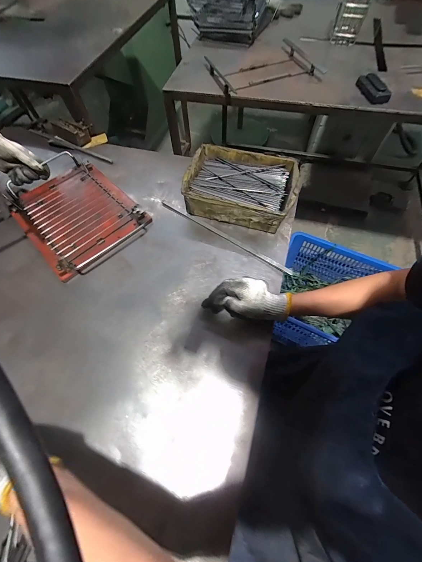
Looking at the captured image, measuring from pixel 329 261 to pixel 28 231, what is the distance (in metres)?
1.109

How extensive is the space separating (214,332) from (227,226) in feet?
0.857

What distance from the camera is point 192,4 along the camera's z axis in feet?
2.661

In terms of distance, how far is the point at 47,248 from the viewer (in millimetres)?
561

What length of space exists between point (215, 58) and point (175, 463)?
47.75 inches

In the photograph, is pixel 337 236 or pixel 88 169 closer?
pixel 88 169

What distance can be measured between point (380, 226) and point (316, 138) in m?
0.630

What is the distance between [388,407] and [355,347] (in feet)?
0.266

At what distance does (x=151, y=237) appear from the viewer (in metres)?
0.588

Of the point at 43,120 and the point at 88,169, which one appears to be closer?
the point at 88,169

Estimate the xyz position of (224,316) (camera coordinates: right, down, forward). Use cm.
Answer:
(2.5, 6.9, 49.5)

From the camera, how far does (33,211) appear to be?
1.998 ft

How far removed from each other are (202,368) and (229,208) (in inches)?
13.21

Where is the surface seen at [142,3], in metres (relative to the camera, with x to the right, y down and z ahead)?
(-0.286, -1.158, 0.995)

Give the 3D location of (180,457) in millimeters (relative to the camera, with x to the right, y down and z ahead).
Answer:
(-50, 284, 404)

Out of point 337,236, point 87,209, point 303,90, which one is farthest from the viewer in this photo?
point 337,236

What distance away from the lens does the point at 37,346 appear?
1.506ft

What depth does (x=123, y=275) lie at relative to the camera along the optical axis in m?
0.539

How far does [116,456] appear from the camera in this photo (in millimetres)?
394

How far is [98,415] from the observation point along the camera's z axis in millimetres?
420

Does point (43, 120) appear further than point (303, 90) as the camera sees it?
Yes

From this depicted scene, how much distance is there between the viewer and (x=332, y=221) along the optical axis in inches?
56.09

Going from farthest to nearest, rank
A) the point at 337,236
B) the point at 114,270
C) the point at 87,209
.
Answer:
the point at 337,236 > the point at 87,209 > the point at 114,270
